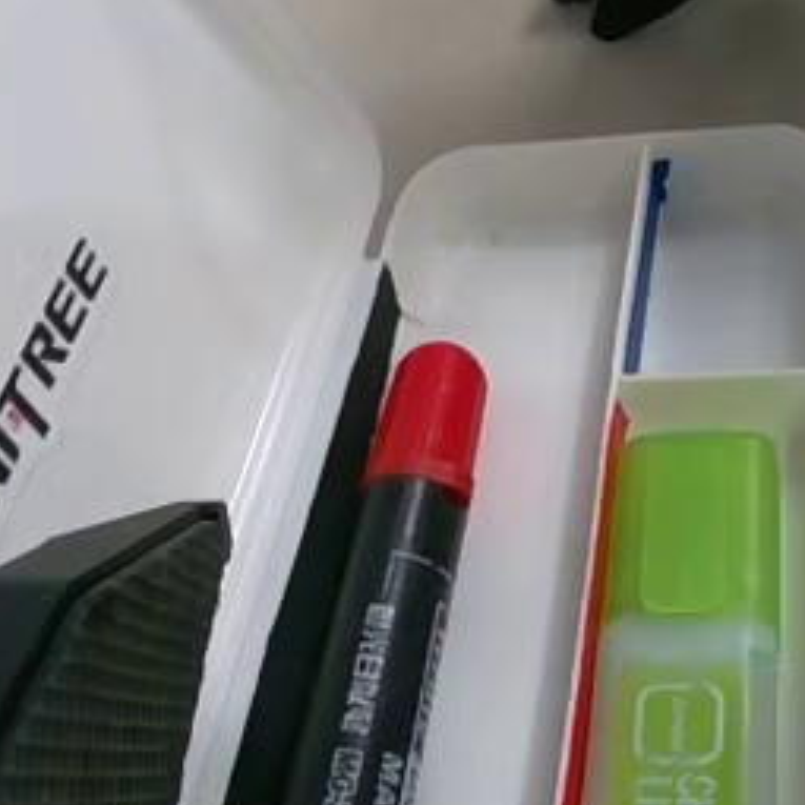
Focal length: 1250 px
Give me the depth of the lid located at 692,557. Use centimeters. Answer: about 18.0 cm
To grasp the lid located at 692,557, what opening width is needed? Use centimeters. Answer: about 2.4 cm
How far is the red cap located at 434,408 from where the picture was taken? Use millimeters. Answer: about 183 mm
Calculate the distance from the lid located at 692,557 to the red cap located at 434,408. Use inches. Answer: about 1.7 in
